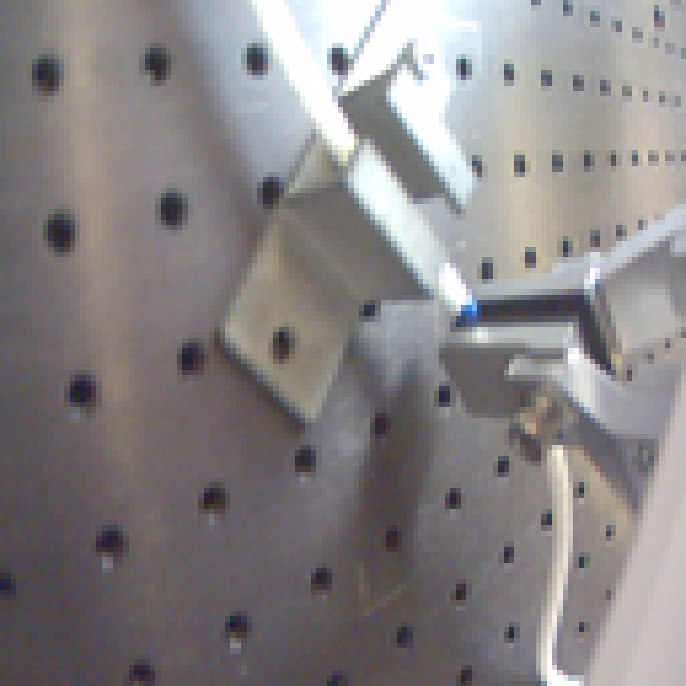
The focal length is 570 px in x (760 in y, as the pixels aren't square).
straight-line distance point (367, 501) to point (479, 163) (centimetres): 8.9
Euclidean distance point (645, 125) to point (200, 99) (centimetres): 23.5
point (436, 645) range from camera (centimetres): 16.7
